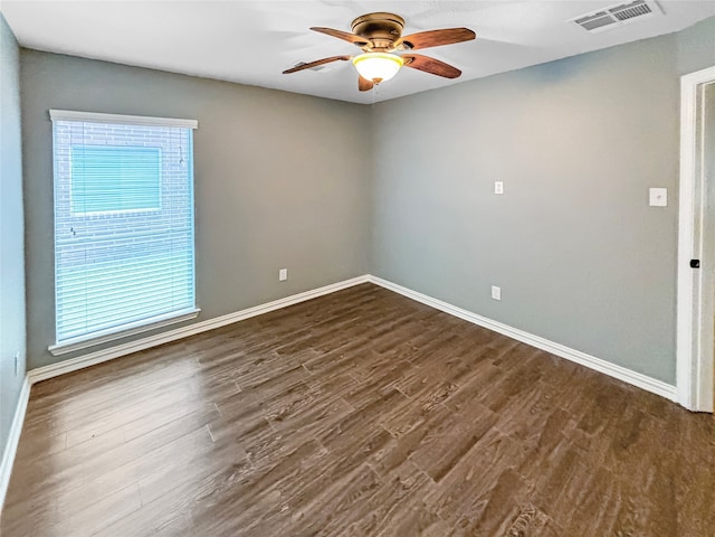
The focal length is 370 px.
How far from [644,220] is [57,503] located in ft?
12.2

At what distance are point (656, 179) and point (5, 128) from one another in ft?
12.8

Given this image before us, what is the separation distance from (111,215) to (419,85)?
3027 millimetres

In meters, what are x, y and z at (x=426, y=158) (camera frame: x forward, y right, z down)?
(4.09, 0.76, -1.21)

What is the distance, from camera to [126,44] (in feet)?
8.21

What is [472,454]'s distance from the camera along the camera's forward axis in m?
2.01

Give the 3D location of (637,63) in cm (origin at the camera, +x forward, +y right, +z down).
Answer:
(247, 186, -136)

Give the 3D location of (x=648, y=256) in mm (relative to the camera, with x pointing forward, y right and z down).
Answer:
(2547, 1993, -80)

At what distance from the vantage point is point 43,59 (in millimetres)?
2596

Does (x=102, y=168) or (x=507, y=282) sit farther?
(x=507, y=282)

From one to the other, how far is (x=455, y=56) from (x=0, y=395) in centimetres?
348

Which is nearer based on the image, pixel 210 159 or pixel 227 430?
pixel 227 430

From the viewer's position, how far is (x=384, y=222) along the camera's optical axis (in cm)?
476

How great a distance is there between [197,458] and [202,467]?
8 centimetres

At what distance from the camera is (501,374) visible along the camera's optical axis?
282 centimetres

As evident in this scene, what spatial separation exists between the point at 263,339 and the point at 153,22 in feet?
8.09

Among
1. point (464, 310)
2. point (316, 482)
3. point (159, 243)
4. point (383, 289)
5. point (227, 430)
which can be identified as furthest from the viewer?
point (383, 289)

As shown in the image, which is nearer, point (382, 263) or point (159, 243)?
point (159, 243)

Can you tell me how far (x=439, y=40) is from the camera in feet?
6.01

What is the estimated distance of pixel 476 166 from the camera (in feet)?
11.8

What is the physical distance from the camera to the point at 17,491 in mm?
1754

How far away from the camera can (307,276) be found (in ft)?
14.6

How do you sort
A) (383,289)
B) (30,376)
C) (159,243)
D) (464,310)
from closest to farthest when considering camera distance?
(30,376) → (159,243) → (464,310) → (383,289)
